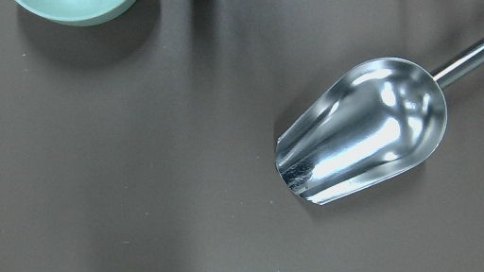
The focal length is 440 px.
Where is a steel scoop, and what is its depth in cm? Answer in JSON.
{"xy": [379, 122], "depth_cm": 37.2}
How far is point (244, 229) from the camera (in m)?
0.395
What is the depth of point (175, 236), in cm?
39.5
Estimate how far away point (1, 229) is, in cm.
39.7
